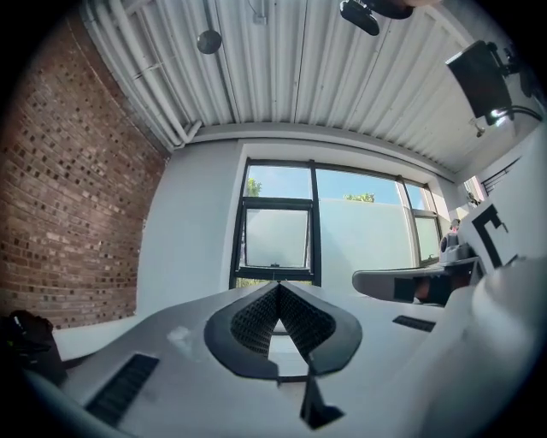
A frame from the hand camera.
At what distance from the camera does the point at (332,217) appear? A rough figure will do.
1.6 m
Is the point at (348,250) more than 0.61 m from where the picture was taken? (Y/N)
Y
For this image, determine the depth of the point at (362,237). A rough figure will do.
1.5 m
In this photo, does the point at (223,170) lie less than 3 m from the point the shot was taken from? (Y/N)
Y
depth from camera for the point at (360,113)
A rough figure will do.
1.2 m
